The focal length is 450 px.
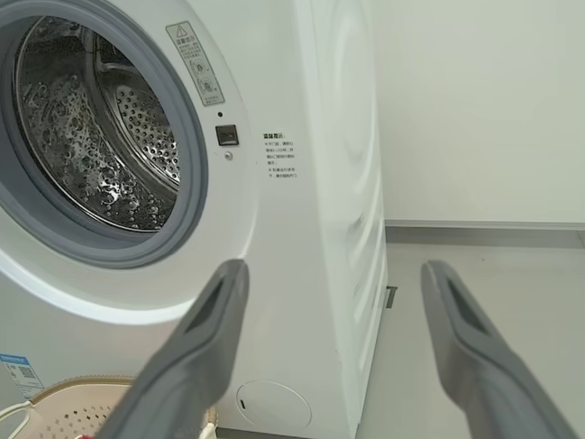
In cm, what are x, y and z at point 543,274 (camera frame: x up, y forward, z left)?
(-11.9, 94.3, -55.0)

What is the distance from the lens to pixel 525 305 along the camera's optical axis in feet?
2.794

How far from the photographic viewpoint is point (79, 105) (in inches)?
24.34

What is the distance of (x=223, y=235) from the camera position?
506 mm

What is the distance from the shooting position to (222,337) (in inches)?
3.32

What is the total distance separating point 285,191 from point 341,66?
0.593ft

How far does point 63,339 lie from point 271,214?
15.91 inches

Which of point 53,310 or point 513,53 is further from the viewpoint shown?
point 513,53

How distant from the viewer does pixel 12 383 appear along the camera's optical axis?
2.779 feet

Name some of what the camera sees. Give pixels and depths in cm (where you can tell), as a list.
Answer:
- white washing machine (318, 89): 43.4 cm
- cream basket (2, 433)

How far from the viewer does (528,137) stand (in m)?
0.931

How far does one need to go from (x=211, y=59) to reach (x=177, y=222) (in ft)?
0.598

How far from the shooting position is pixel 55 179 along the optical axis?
0.654 meters

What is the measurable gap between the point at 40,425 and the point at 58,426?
0.088 ft

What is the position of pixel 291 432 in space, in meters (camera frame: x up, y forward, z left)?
(-0.302, 0.601, 0.006)

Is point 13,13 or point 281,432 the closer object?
point 13,13

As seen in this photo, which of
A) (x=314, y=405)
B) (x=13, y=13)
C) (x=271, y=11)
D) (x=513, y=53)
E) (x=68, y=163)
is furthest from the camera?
(x=513, y=53)

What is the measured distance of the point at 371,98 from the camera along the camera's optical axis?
76.8cm
